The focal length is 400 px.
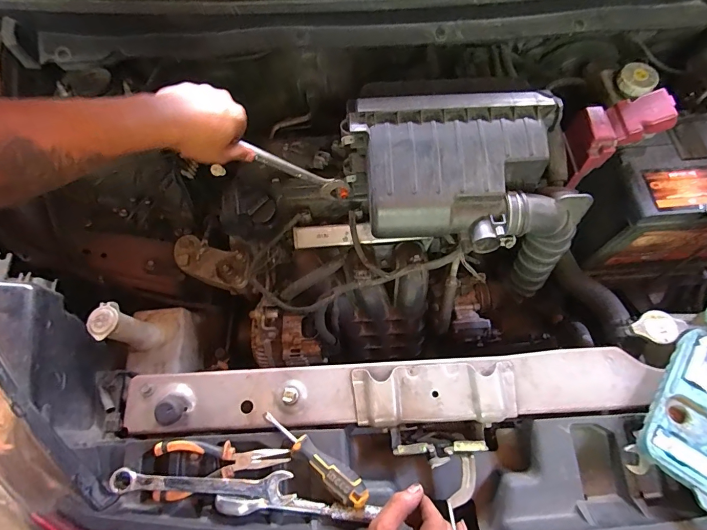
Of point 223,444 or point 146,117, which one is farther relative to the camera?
point 223,444

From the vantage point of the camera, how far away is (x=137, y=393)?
1.617 ft

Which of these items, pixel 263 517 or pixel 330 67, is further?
pixel 330 67

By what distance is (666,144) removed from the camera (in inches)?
21.34

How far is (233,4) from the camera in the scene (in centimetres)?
50.3

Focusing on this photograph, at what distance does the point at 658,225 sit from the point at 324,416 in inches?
19.57

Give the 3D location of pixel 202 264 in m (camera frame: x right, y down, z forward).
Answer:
(-0.253, -0.001, 0.664)

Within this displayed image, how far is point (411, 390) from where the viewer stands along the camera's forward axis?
0.481 metres

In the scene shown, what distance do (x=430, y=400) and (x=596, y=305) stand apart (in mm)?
300

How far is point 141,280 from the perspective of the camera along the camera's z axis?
723 millimetres

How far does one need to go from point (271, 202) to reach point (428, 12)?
0.339 metres

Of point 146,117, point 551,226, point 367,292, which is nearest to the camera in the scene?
point 146,117

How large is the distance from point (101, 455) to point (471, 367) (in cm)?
46.5

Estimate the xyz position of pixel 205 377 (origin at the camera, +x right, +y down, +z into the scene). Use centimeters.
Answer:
(-18.8, 14.2, 50.2)

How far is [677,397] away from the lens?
0.445 m

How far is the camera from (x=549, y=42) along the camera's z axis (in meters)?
0.726

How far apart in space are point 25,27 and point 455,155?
661mm

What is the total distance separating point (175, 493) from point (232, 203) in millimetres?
406

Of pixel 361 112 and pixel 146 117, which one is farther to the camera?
pixel 361 112

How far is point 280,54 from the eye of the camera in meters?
0.759

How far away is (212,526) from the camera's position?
0.432 meters

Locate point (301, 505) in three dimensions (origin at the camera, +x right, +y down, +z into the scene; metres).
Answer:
(-0.057, 0.266, 0.438)

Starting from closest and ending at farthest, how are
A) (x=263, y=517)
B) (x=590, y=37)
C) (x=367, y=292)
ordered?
1. (x=263, y=517)
2. (x=367, y=292)
3. (x=590, y=37)
